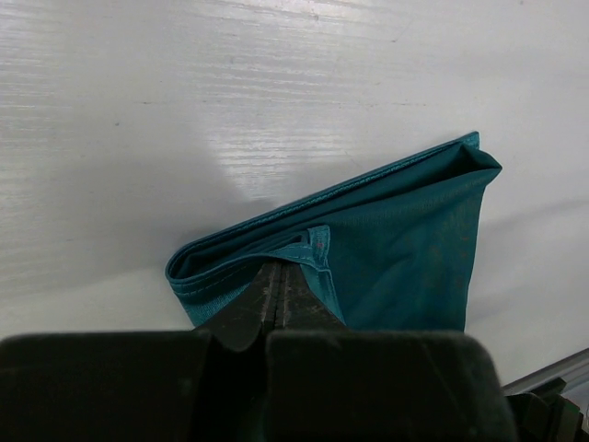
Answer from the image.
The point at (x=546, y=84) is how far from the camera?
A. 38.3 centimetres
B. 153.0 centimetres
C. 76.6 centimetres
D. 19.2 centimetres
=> D.
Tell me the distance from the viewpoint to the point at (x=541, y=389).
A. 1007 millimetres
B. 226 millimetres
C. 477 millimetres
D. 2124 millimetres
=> C.
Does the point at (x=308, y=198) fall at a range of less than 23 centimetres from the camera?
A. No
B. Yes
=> B.
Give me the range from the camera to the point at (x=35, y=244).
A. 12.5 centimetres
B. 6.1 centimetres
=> A.
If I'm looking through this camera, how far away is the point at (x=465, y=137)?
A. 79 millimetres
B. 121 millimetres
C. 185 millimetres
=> C.
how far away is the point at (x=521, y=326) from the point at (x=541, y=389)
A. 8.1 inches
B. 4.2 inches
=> A.
